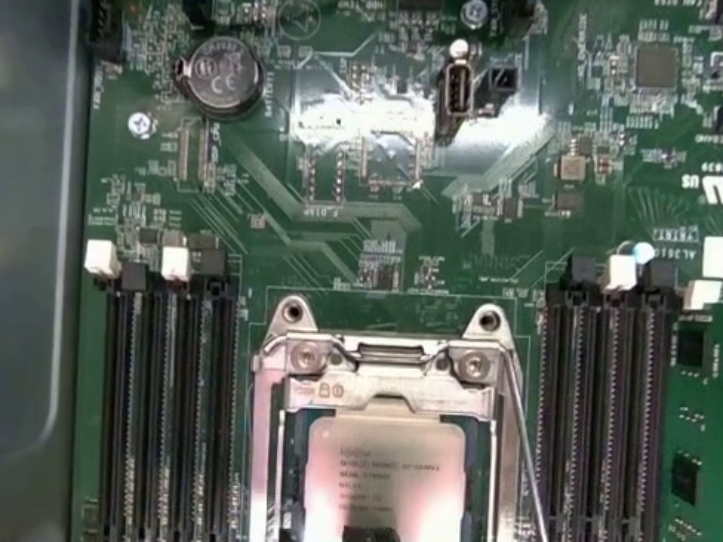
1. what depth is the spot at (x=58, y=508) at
It's 0.161 meters away.
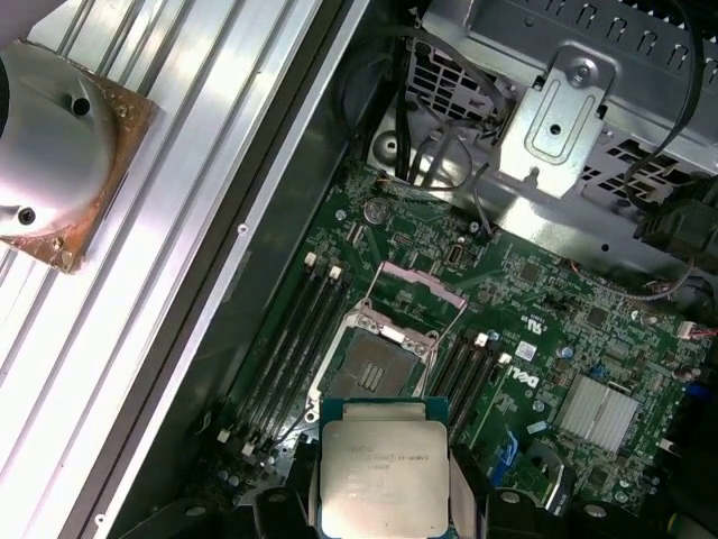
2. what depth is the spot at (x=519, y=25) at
It's 0.255 meters away.
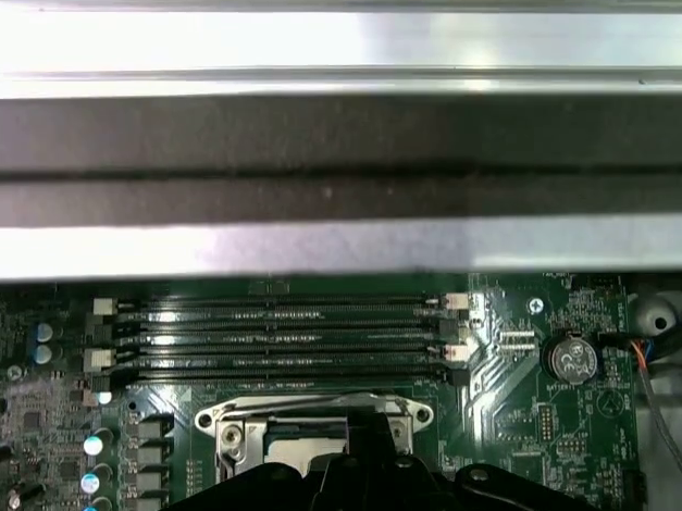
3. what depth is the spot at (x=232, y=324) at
It's 0.187 meters away.
